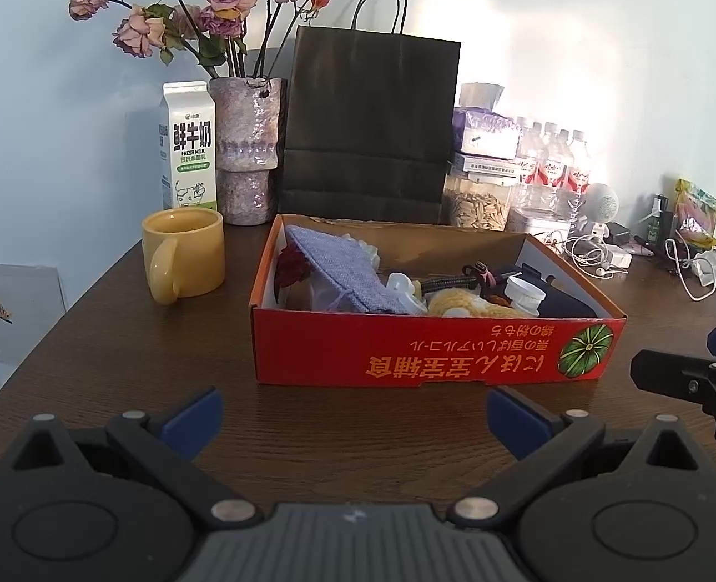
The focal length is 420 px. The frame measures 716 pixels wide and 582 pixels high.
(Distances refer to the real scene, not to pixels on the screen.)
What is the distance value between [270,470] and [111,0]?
67.0cm

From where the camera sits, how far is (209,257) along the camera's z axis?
1.424 feet

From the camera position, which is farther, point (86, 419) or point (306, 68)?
point (306, 68)

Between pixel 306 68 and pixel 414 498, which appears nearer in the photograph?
pixel 414 498

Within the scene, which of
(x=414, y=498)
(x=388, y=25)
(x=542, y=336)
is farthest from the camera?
(x=388, y=25)

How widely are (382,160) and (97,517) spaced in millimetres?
629

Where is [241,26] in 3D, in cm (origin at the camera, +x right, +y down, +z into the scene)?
(-15.9, -36.1, 46.7)

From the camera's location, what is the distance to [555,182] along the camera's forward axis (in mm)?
708

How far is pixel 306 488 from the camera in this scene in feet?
0.781

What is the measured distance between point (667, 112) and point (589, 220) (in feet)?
1.167

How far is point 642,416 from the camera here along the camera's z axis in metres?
0.310

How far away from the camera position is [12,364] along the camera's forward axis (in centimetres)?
90.0

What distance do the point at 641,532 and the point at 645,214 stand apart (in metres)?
1.007

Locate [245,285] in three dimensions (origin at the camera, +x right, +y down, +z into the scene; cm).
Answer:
(-13.2, -0.7, 47.6)

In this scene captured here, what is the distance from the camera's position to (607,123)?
702 millimetres

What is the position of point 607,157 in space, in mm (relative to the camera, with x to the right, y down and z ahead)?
(533, -282, 737)

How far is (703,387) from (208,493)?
0.567ft

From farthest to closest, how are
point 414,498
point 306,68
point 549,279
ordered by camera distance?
point 306,68
point 549,279
point 414,498

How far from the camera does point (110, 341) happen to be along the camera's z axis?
345 millimetres

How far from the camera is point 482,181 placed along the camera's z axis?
62.0 centimetres

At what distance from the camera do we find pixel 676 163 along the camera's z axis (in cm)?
73.9

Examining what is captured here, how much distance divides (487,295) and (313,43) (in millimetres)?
455

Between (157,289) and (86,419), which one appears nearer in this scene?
(86,419)
